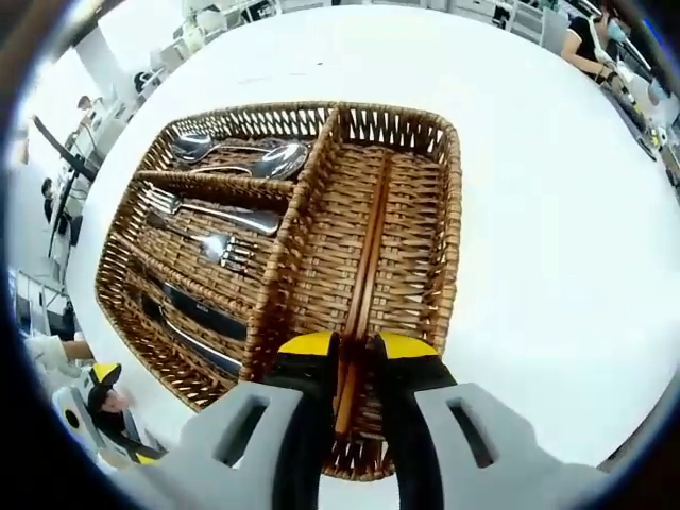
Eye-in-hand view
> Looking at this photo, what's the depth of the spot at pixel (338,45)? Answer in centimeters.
approx. 31.1 centimeters
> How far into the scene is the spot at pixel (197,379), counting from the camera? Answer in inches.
approx. 4.9 inches
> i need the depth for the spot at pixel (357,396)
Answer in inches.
approx. 4.9 inches
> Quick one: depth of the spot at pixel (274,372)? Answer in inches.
approx. 2.9 inches
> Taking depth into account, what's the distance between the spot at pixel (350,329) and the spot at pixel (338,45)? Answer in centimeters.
approx. 45.8 centimeters
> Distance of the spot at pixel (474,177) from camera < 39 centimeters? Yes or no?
yes
